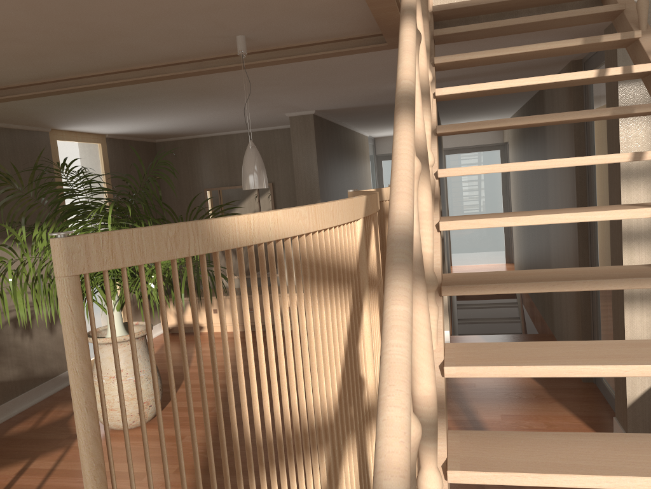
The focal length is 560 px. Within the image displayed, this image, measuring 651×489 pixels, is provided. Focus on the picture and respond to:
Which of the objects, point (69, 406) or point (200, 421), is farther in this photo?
point (69, 406)

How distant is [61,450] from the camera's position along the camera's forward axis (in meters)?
3.91

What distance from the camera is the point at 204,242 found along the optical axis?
846 millimetres

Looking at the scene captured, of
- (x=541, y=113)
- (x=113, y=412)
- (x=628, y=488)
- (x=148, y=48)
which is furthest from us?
(x=541, y=113)

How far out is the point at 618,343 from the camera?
1523 mm

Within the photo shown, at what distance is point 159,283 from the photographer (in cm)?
81

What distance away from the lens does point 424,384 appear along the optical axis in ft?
3.68

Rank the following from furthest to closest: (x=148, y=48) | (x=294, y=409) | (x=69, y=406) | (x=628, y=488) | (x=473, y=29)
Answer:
1. (x=69, y=406)
2. (x=148, y=48)
3. (x=473, y=29)
4. (x=628, y=488)
5. (x=294, y=409)

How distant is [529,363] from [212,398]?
3654mm

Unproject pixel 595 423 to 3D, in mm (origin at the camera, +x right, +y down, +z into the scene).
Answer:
(1737, 1152, 3628)

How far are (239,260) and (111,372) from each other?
3.51m

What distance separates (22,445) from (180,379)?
144 centimetres

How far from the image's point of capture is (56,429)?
14.1ft

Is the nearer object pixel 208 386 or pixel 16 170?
pixel 16 170

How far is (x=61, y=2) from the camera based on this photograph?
2.24 meters

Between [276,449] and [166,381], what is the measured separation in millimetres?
1895

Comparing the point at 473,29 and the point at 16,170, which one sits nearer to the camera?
the point at 473,29

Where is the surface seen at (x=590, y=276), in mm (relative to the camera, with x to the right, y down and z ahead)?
(756, 90, 1605)

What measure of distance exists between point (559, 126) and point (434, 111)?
9.10 ft

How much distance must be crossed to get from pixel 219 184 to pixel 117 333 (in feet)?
10.7

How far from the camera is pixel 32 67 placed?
3.23 m

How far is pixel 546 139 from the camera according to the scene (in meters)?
5.31

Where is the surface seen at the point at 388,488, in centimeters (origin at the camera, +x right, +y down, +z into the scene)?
(6, 25, 58)
